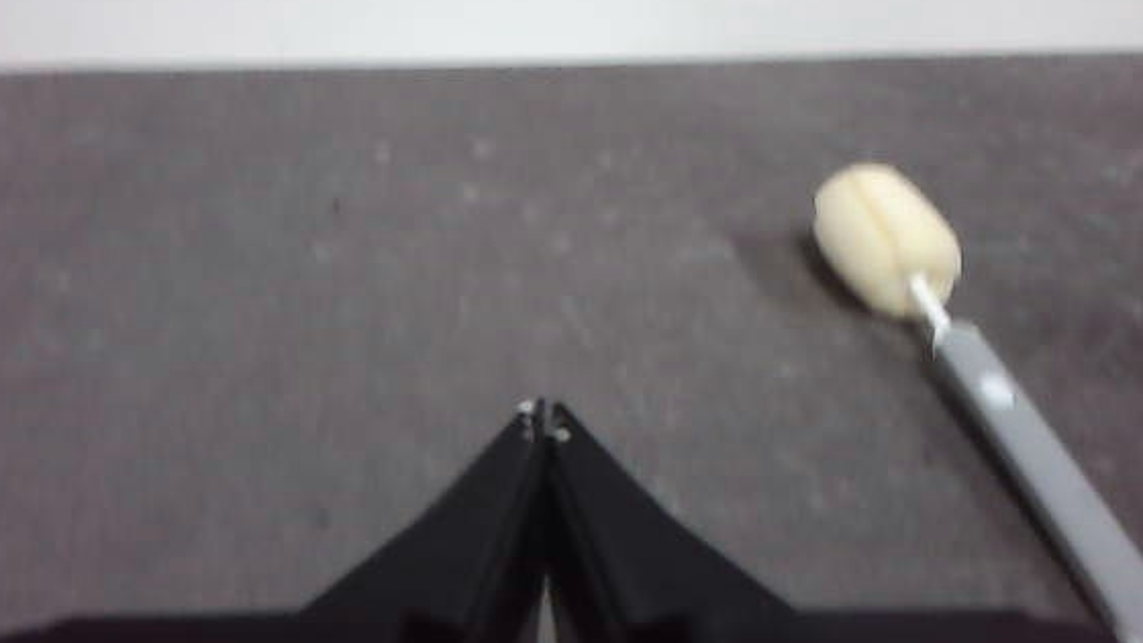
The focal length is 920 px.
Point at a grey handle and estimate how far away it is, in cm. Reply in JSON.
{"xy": [1074, 513], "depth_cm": 30.8}
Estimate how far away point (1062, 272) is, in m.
0.488
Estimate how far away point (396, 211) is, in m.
0.520
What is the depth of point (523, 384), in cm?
37.9
